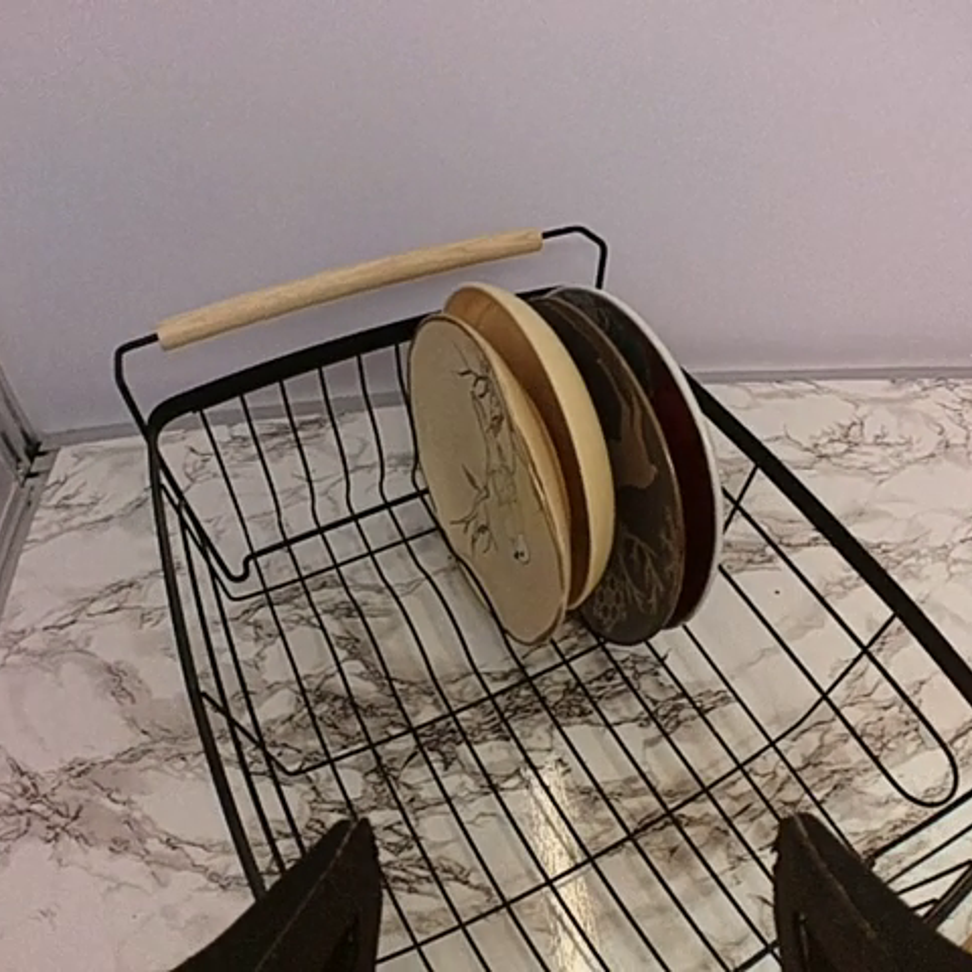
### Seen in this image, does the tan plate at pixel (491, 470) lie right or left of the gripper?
left

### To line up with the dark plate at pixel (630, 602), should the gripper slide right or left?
right

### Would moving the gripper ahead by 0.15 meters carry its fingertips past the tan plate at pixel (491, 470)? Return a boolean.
False

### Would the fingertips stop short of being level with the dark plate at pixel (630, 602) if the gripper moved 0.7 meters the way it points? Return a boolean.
False

